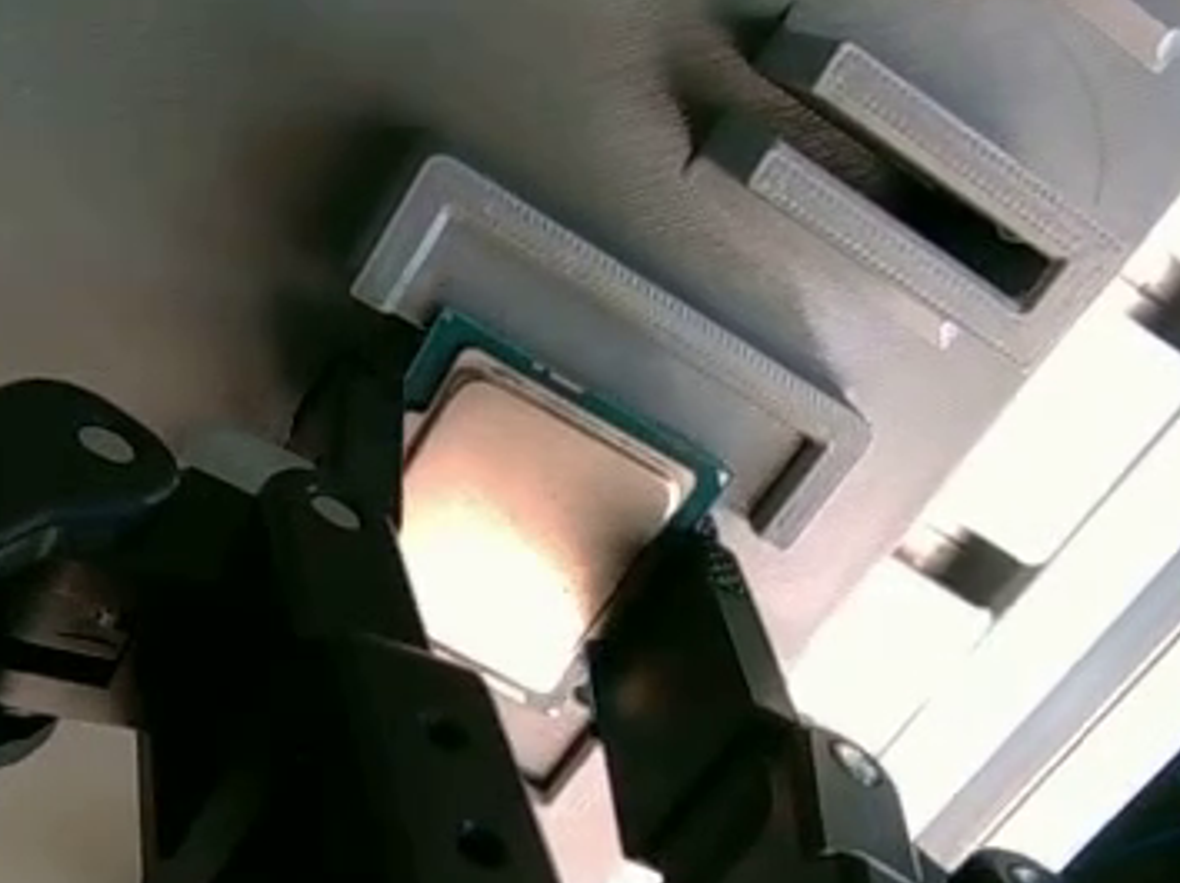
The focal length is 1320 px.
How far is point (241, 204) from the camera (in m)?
0.147
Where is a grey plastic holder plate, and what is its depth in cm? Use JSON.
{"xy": [465, 248], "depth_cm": 13.8}
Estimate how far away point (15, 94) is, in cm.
14.2
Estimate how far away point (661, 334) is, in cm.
14.2
